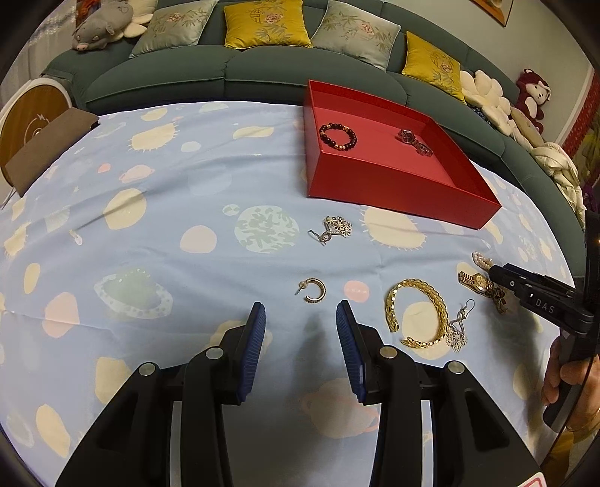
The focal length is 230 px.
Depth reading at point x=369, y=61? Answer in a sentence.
Point x=369, y=61 lies at roughly 83.6 cm from the camera.
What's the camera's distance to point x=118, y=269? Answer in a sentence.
From the lens, point x=118, y=269 is about 13.7 cm away.
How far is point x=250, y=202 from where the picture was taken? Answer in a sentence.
Point x=250, y=202 appears at a camera distance of 19.6 cm.
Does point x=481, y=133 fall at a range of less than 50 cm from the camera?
No
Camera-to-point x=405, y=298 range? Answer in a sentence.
The distance from the camera to point x=405, y=298 is 16.9 cm.
